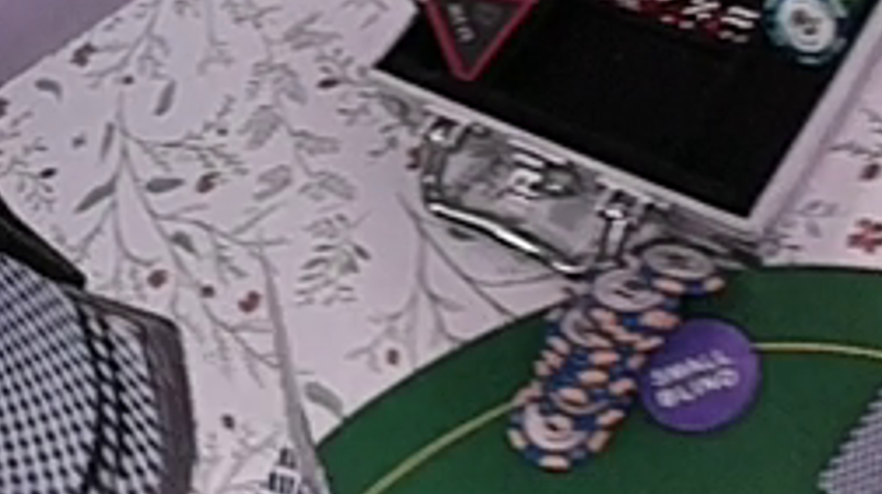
1. Which way, right or left, should you tell someone standing in front of the camera and facing it to turn so the purple disc is straight ahead?
(A) left
(B) right
A
2. To move the purple disc closer to the middle of the picture, which way would it have to go, left or right?
(A) left
(B) right
A
